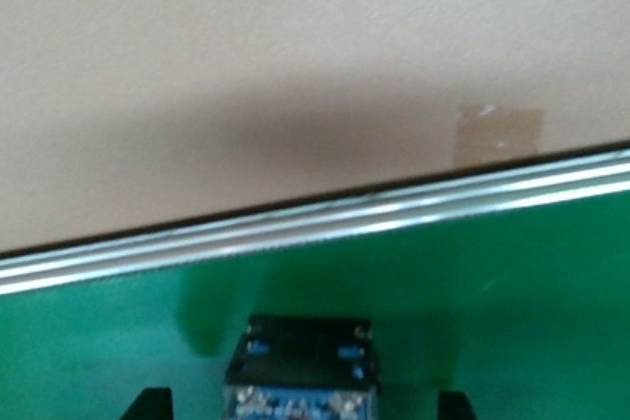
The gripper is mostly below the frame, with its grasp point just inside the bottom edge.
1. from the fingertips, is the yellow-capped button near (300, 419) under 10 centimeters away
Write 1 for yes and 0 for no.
1
